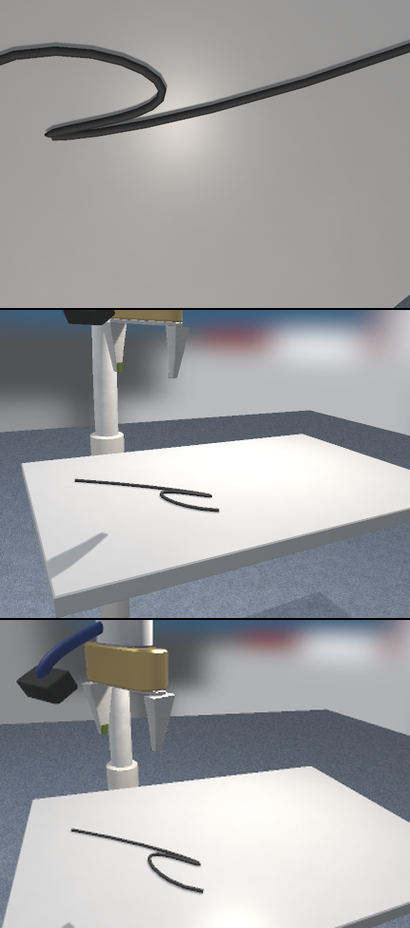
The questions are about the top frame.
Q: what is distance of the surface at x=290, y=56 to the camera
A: 30.4 centimetres
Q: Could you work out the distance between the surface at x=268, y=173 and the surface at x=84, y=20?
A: 17.1 centimetres
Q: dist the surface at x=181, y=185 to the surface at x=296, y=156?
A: 9.3 centimetres
